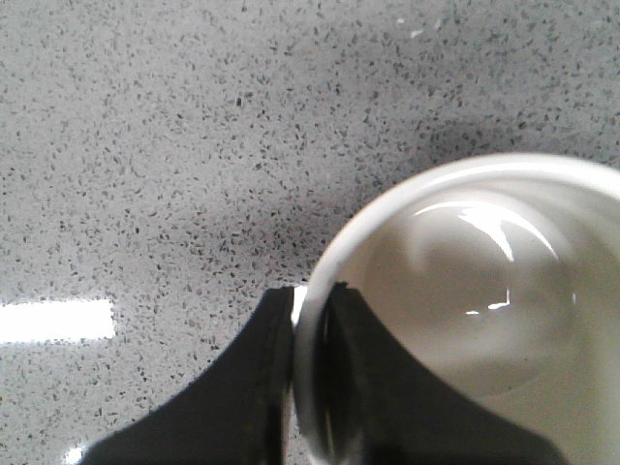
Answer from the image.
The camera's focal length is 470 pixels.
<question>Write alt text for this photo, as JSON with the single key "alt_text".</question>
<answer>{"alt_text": "Close-up from above of a pale, round, hollow container on a grey speckled surface, with a blurry dark shape at the bottom edge."}</answer>
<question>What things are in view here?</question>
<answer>There is a pale, round, hollow container, a grey speckled surface with bright reflections on it, and a blurry dark shape at the bottom that is probably the gripper.</answer>
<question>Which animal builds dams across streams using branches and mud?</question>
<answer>Beavers build dams across streams using branches and mud.</answer>
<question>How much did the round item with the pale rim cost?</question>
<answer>I can't tell its price from the photo.</answer>
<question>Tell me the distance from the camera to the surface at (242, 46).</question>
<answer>roughly 0.202 m</answer>
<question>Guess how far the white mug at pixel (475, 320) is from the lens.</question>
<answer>roughly 0.178 m</answer>
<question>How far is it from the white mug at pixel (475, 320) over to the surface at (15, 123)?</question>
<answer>roughly 0.223 m</answer>
